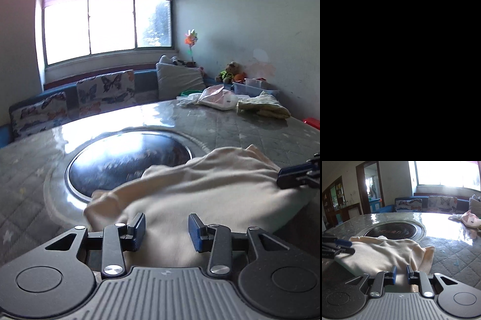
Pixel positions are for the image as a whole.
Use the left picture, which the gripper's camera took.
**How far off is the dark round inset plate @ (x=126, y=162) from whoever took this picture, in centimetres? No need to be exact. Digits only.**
33

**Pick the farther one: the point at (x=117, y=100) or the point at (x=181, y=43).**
point at (x=181, y=43)

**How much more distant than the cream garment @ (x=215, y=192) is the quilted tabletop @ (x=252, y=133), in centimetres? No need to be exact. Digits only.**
20

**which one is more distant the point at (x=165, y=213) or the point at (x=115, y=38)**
point at (x=115, y=38)

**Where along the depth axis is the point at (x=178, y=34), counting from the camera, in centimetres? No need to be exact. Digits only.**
249

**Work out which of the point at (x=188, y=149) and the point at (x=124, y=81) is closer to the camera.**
point at (x=188, y=149)

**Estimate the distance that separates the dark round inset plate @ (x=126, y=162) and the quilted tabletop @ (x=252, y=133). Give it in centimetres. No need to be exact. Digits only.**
31

